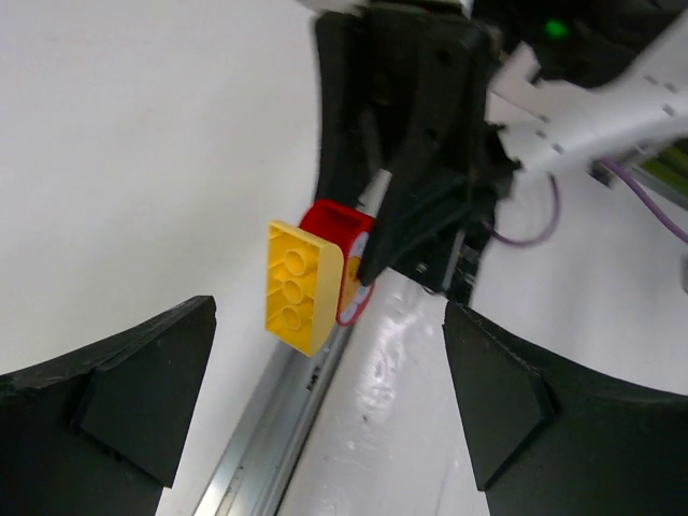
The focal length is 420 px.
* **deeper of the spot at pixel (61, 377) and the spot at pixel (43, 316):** The spot at pixel (43, 316).
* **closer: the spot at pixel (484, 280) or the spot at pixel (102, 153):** The spot at pixel (102, 153).
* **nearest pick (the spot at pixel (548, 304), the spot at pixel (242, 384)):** The spot at pixel (242, 384).
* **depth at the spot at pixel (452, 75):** 17.3 cm.
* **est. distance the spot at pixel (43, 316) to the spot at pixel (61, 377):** 37.3 cm.
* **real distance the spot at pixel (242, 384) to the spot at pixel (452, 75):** 33.8 cm.
